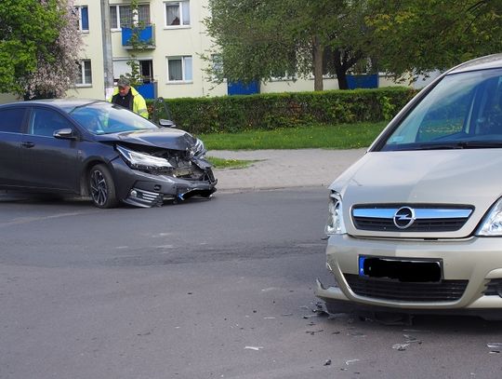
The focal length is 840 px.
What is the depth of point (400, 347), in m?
5.102
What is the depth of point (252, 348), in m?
5.270
